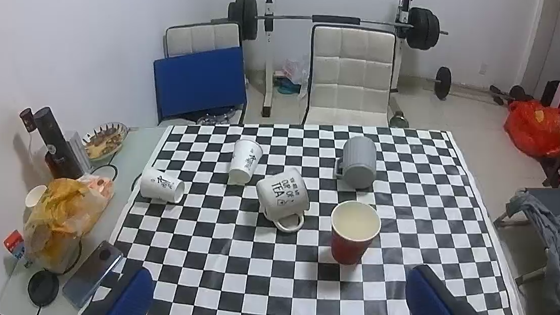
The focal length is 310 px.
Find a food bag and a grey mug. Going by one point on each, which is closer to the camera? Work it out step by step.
Food bag: pixel (60, 213), depth: about 47.9 cm
Grey mug: pixel (360, 157), depth: about 69.6 cm
Depths: 47.9 < 69.6
Closer: food bag
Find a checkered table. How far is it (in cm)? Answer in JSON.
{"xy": [275, 314], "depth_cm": 51.2}
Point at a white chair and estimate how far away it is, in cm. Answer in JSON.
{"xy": [348, 76], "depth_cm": 143.1}
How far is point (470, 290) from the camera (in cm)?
51.7
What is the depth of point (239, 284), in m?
0.555
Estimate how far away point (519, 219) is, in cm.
145.5
